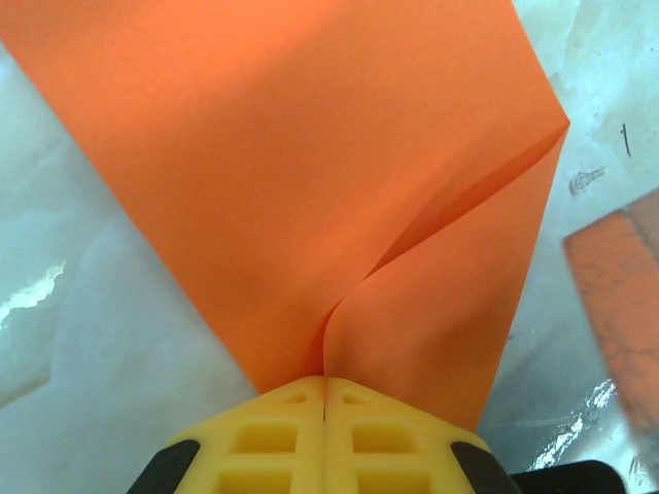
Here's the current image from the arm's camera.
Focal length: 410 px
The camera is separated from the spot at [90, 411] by 77 mm.
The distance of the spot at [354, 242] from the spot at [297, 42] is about 42 mm.
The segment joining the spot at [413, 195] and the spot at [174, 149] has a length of 52 mm.
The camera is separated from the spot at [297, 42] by 79 mm.
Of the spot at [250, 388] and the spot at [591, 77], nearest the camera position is the spot at [250, 388].
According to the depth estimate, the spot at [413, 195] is 94 mm from the camera.
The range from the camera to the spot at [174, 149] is 74 mm.
